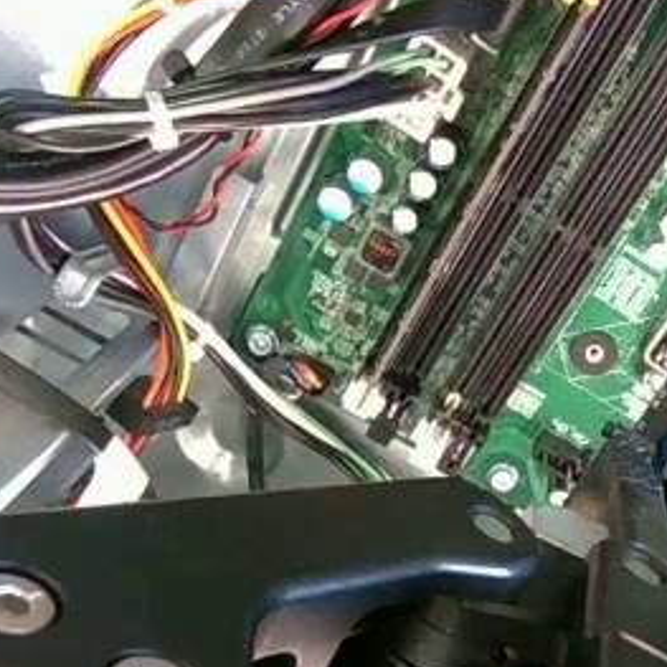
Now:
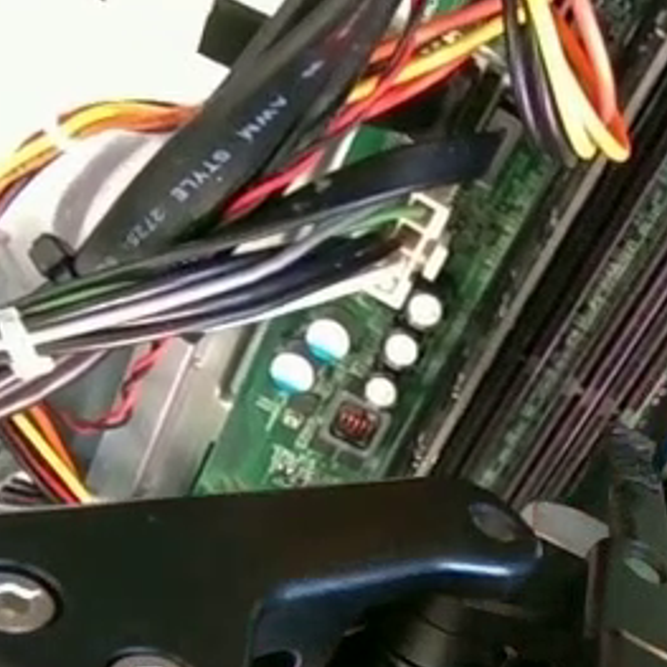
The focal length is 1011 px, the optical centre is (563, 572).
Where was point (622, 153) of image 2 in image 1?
[594, 1]
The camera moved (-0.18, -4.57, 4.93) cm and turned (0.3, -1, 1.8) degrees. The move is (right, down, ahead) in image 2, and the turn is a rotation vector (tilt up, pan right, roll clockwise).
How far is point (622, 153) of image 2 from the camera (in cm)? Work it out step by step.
Match in image 1: (594, 1)
Lens distortion: too large to triangulate
Estimated depth ≈ 11.9 cm
